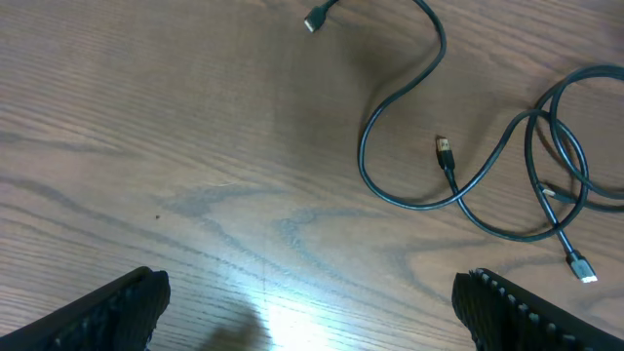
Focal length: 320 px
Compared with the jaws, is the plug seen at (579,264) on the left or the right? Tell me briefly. The answer is right.
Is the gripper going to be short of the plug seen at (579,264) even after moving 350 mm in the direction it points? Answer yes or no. No
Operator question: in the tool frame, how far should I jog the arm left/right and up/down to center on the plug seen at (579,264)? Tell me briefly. Shift 266 mm right and 145 mm down.
